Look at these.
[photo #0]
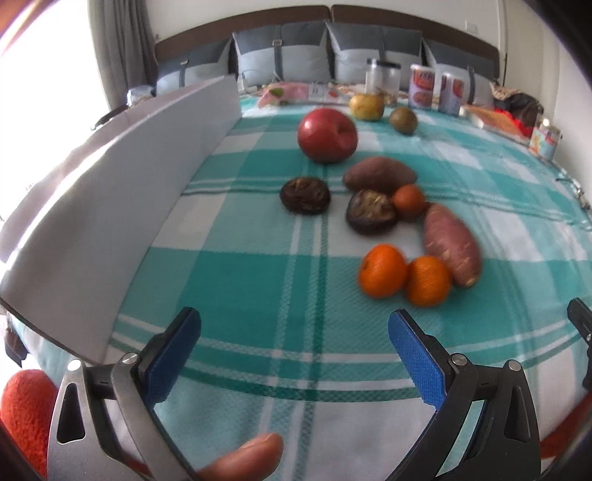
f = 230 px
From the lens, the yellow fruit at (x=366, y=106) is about 0.330 m away.
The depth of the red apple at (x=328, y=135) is 0.217 m.
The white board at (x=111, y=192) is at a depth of 0.132 m.
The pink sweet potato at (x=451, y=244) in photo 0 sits 0.120 m from the camera.
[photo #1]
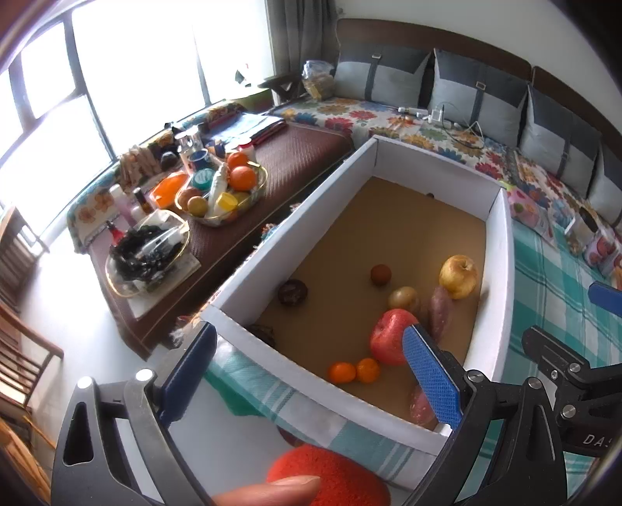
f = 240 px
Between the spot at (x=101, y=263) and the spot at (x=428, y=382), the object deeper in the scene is the spot at (x=101, y=263).
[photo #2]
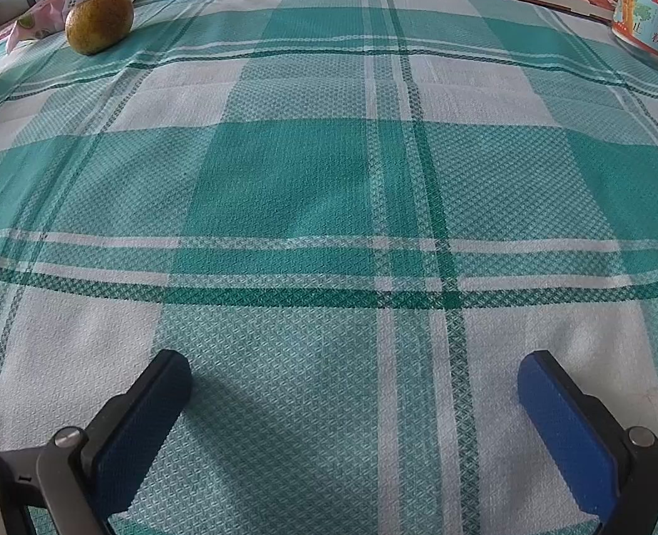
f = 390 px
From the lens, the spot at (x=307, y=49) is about 0.222 m away.
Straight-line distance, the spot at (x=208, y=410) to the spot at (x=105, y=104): 0.208 m.
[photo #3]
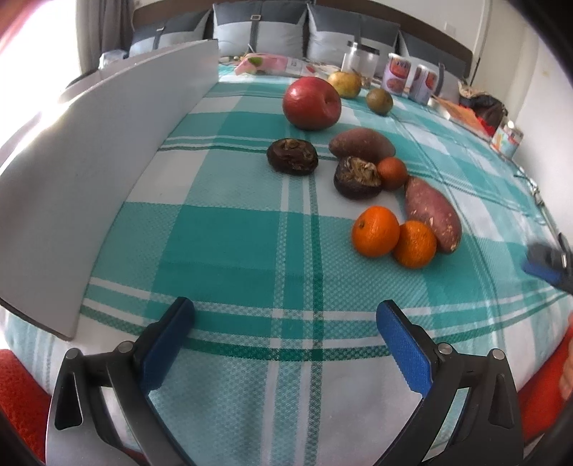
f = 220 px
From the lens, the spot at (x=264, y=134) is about 0.224 m away.
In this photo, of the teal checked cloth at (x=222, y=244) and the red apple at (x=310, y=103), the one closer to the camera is the teal checked cloth.
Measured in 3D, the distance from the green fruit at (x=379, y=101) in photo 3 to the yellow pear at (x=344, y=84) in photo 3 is 0.074 m.
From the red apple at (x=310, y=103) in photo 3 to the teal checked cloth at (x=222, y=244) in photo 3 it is 0.172 m.
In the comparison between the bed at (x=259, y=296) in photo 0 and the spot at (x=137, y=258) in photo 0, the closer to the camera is the bed at (x=259, y=296) in photo 0.
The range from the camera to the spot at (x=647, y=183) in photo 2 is 0.146 m.
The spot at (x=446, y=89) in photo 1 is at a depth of 0.884 m.
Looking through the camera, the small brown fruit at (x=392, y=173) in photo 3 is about 0.170 m away.
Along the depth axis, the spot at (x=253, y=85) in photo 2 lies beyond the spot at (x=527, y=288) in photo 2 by 0.078 m.
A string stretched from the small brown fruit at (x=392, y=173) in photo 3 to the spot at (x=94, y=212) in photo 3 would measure 0.238 m.
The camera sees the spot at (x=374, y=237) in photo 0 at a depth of 0.172 m.
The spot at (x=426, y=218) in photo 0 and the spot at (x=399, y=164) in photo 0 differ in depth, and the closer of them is the spot at (x=426, y=218) in photo 0.
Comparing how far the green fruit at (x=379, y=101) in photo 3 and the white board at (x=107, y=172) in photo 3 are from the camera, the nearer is the white board.
